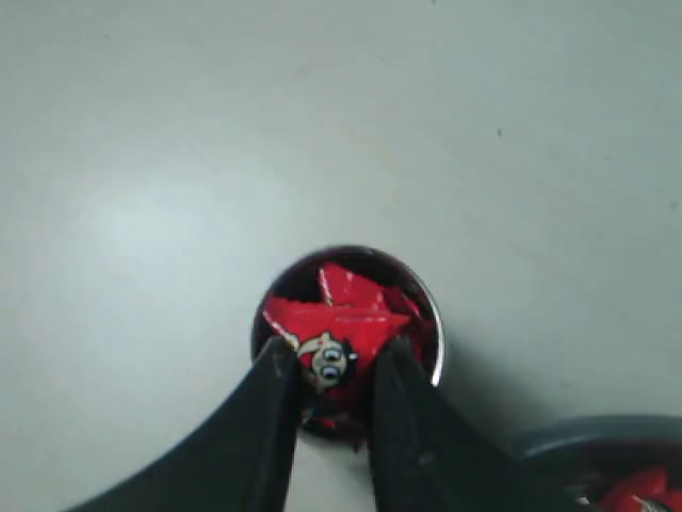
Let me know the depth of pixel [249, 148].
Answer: Maybe 29.9 centimetres.
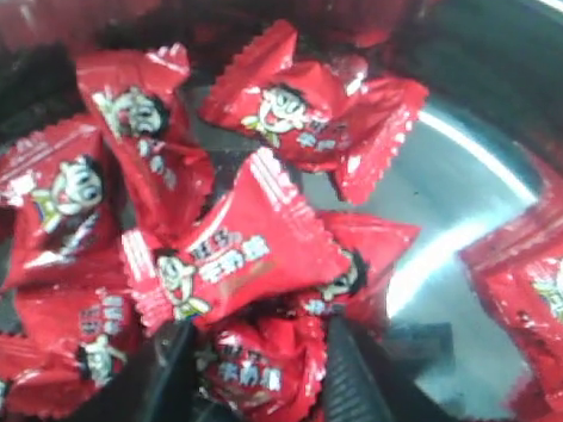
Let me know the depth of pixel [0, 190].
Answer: Maybe 12.0 centimetres.
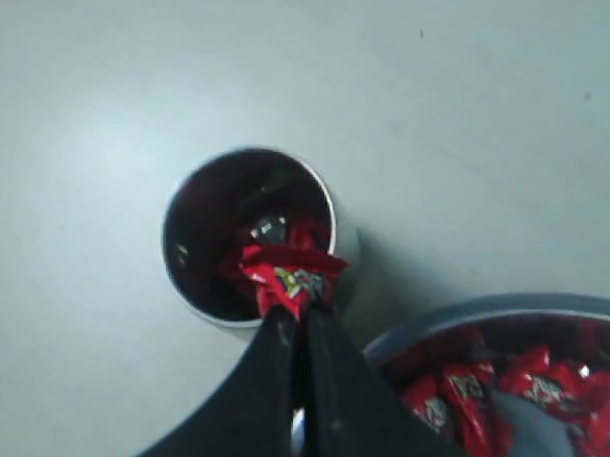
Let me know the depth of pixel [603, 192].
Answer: Maybe 23.2 centimetres.
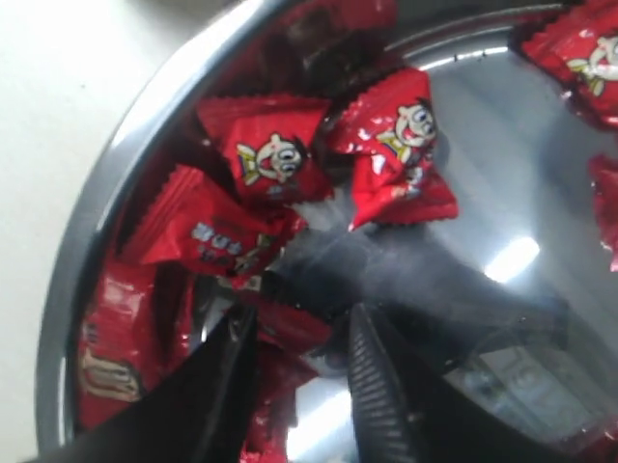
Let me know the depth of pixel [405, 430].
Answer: Maybe 6.7 centimetres.
